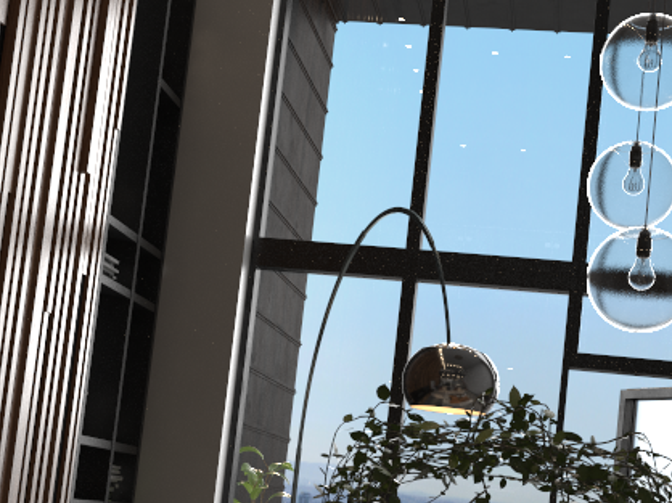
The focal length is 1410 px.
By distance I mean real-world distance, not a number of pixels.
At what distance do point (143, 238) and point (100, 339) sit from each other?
2.45ft

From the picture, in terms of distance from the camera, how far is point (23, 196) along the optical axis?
5015mm

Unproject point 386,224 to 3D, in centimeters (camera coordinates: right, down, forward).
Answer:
(27, -14, 753)

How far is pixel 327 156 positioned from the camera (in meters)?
7.66

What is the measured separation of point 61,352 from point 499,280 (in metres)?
2.60

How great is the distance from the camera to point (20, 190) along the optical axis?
496 centimetres

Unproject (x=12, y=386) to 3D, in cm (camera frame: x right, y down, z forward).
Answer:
(-116, 49, 500)

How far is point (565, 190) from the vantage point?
743 centimetres

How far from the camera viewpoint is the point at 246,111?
295 inches

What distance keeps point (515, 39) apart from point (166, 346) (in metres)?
2.47

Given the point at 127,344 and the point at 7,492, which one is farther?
the point at 127,344

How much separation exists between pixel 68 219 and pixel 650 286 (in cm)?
295

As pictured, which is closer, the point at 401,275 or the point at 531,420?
the point at 531,420

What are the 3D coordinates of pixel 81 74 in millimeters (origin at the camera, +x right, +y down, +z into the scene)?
(-992, -684, 5515)

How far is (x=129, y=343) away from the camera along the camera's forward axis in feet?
23.9

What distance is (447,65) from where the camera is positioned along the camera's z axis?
7.65m

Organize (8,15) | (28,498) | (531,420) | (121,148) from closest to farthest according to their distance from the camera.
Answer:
(531,420) < (8,15) < (28,498) < (121,148)

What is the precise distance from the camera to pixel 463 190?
751 centimetres

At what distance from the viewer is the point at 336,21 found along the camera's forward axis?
25.6 ft

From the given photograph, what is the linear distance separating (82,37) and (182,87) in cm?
201

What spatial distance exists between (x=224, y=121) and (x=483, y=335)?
5.80 feet

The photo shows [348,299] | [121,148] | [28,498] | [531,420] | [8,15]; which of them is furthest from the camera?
[348,299]

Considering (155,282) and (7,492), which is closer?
(7,492)
